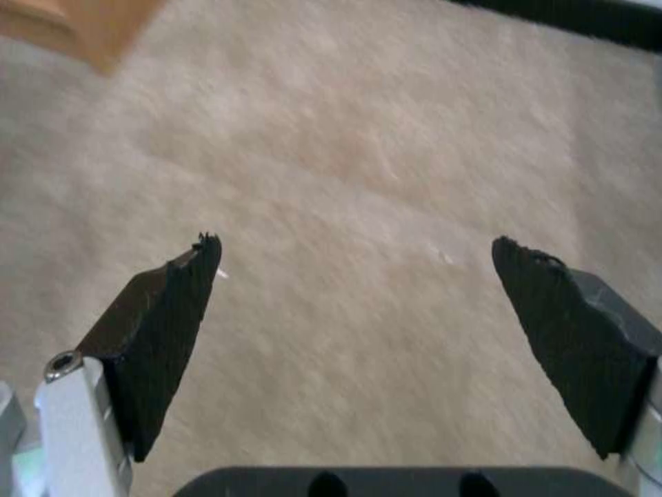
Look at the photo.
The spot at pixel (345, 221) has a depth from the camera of 41.3 cm.
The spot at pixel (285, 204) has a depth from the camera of 42.0 cm.
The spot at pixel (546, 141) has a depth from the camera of 47.4 cm.
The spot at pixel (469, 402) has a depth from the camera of 33.5 cm.
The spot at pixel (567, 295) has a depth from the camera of 8.9 cm.
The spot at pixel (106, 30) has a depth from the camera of 48.8 cm.
